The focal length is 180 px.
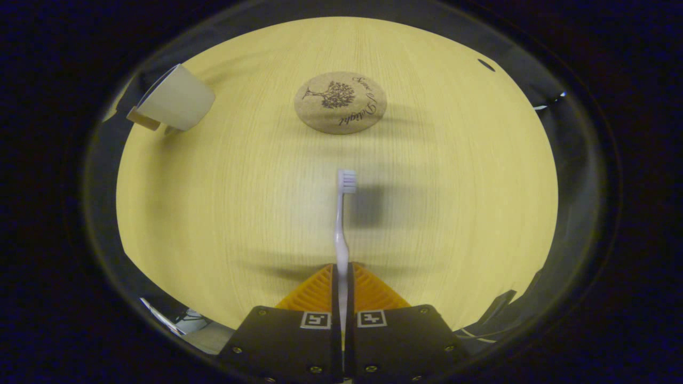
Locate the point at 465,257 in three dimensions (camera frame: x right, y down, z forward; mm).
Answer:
(132, 74, 139)

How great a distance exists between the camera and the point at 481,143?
0.473ft

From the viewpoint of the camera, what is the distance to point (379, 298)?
8.7 centimetres

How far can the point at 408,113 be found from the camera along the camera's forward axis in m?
0.148

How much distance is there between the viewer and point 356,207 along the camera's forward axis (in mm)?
145

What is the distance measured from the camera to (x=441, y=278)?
5.47 inches

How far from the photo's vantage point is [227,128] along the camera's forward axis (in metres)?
0.149

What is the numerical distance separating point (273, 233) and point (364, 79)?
20.6 centimetres

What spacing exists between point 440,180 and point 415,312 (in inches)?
5.13

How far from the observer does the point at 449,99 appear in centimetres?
14.7

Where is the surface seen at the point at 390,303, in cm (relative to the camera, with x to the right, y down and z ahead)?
(2.8, 7.2, 8.0)

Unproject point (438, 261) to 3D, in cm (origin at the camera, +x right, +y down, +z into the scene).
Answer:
(9.5, 7.3, 14.0)

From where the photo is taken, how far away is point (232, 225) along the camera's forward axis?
14.5cm

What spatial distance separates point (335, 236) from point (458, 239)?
0.124 m

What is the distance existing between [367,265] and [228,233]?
14.3 centimetres

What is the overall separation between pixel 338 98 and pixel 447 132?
12.1cm

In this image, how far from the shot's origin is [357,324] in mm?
58

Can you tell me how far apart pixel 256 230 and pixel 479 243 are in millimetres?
235
